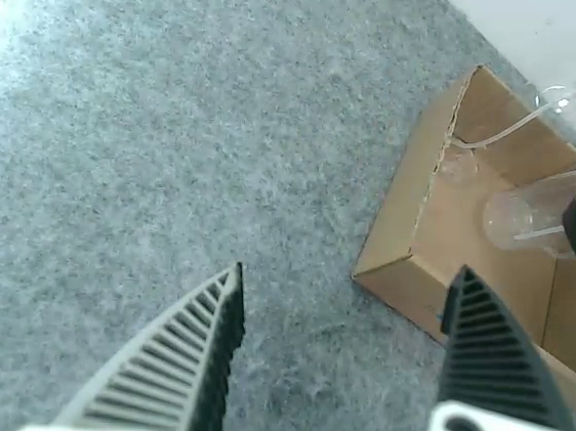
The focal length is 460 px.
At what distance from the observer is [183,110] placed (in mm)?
247

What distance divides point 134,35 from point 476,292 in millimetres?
218

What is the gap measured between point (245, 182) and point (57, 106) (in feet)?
0.314

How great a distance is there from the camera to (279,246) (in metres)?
0.246

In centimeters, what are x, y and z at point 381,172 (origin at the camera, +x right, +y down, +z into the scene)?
(6.1, -2.8, 30.1)

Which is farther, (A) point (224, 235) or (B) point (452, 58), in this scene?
(B) point (452, 58)

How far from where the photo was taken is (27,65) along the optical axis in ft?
0.743

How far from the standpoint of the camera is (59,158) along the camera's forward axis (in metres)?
0.213

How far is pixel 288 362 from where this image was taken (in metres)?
0.228

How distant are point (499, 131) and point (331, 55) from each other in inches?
5.32

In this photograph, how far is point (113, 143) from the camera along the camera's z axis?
225 millimetres

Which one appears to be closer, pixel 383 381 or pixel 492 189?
pixel 383 381

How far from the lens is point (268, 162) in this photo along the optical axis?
0.260 m

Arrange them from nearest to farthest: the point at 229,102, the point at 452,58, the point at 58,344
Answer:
the point at 58,344, the point at 229,102, the point at 452,58

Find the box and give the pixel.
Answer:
(419, 236)

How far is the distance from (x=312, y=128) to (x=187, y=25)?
9.2 centimetres

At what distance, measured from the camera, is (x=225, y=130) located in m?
0.255

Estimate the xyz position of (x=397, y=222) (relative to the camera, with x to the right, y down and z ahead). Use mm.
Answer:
(61, 4, 258)
